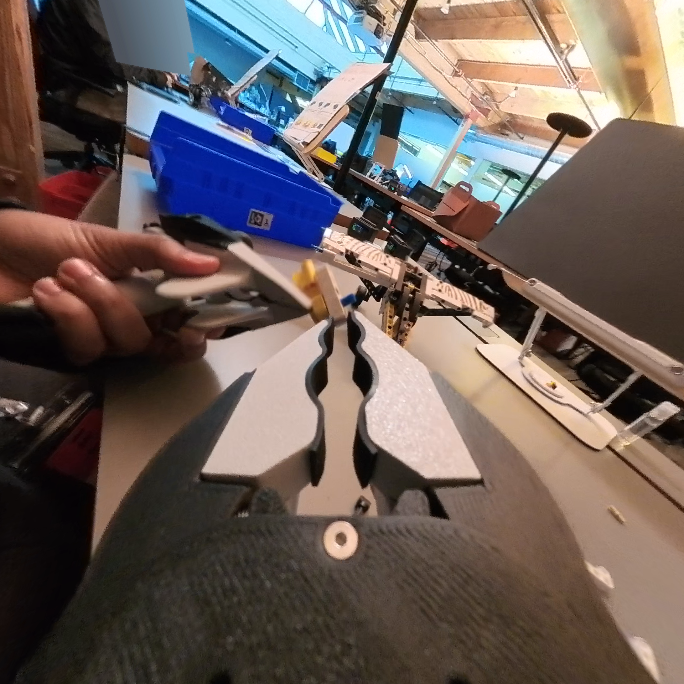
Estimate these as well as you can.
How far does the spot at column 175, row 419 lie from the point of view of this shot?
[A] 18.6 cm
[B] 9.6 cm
A

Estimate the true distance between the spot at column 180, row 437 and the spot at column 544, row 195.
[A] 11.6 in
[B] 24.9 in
B

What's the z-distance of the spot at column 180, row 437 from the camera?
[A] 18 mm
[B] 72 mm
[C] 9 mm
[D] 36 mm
B

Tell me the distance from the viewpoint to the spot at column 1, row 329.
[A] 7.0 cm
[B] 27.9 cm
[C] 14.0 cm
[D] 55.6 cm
C

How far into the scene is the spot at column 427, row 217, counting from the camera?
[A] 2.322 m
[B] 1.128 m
A

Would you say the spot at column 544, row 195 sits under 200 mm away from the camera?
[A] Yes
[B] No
B

